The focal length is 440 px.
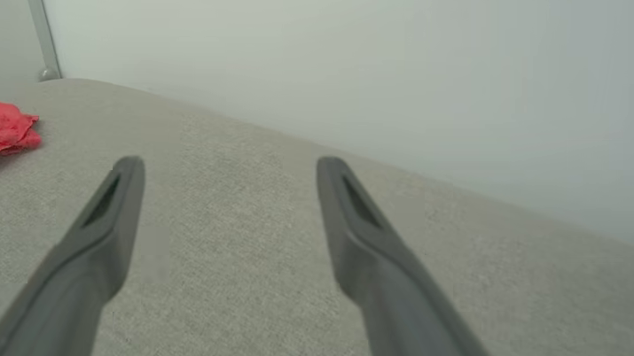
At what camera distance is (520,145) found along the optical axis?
564 millimetres

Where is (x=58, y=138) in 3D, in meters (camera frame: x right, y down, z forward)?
(-0.279, -0.042, 0.426)

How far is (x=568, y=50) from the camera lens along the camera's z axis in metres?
0.497

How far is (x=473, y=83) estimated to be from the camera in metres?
0.551

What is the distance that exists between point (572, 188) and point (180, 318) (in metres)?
0.483

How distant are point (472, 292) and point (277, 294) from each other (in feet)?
0.428

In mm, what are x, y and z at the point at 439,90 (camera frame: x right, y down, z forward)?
(148, -110, 571)

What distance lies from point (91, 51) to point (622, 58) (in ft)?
2.807

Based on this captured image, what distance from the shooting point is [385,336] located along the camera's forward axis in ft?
0.250

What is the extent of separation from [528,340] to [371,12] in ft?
1.331

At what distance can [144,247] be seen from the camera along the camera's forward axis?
31.1cm

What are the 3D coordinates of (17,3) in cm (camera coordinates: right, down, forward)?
(-61.9, -36.6, 77.3)

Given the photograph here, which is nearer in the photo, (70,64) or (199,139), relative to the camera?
(199,139)

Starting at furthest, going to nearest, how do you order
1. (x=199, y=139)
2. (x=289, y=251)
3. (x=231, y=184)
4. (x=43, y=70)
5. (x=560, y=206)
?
(x=43, y=70), (x=560, y=206), (x=199, y=139), (x=231, y=184), (x=289, y=251)

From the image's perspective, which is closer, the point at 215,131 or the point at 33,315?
the point at 33,315

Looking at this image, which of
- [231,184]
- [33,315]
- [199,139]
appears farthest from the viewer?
[199,139]

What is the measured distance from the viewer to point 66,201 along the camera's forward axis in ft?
1.119

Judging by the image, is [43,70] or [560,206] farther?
[43,70]

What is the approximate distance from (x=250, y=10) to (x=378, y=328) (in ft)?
2.029

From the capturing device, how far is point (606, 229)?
0.569 meters

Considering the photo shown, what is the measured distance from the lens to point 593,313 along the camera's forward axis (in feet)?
1.058

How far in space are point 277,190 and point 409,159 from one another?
0.289 m

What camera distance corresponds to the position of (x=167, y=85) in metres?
0.770
